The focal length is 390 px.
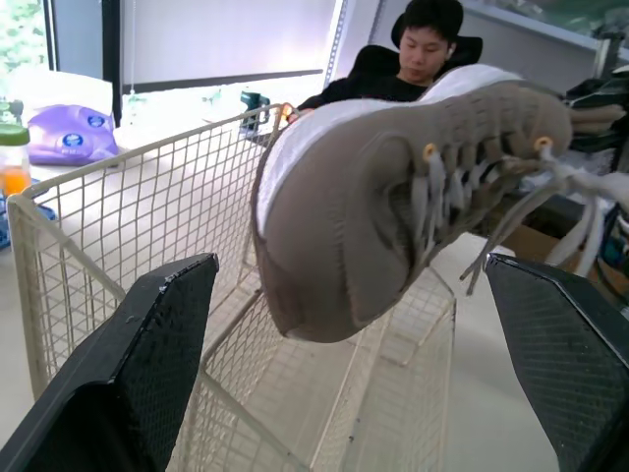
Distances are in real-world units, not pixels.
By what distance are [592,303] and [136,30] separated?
1065 mm

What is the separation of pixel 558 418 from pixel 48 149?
2.100 ft

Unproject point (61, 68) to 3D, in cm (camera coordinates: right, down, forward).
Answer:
(-61.3, -39.7, 91.9)

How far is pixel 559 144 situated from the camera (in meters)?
0.19

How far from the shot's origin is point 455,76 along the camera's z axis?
234mm

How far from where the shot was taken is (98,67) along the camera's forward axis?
0.86 m

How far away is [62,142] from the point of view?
53.4 centimetres

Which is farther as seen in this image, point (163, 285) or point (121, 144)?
point (121, 144)

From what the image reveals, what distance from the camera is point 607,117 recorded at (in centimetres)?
22.8

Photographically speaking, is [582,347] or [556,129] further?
[556,129]

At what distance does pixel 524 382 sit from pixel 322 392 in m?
0.30

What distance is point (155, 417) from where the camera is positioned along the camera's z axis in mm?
66

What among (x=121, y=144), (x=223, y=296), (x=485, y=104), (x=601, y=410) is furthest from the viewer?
(x=121, y=144)

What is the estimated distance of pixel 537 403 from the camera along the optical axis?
78 mm

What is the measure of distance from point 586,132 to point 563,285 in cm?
21.4

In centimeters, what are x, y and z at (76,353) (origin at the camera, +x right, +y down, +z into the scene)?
(-3.9, 1.9, 6.2)

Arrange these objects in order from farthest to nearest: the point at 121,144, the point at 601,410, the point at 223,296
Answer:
the point at 121,144 > the point at 223,296 > the point at 601,410

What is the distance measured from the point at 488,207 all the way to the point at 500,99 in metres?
0.05

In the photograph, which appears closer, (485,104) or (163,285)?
(163,285)

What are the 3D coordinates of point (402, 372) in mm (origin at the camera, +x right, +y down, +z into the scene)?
(90, 145, 408)

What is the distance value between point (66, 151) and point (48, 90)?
9.0cm

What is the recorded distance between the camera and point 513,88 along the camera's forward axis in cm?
19.3

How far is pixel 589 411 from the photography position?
0.06m
